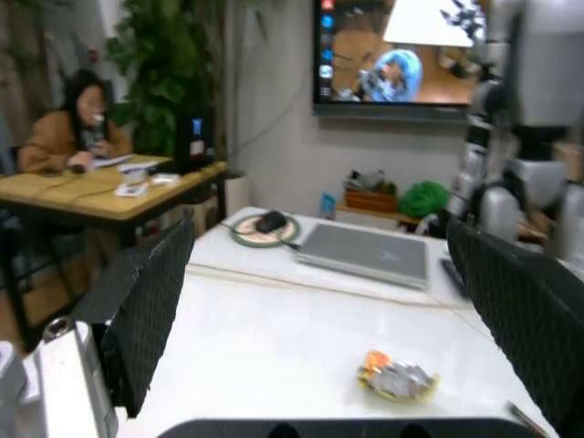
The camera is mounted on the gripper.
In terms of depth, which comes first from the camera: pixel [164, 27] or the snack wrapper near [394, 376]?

the snack wrapper near [394, 376]

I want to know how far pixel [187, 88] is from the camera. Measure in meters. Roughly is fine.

2.50 meters

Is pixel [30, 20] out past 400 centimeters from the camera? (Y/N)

N

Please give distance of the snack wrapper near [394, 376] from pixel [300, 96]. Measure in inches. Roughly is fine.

94 inches

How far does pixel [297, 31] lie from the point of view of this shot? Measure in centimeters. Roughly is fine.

246 centimeters

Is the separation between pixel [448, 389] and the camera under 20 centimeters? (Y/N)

N

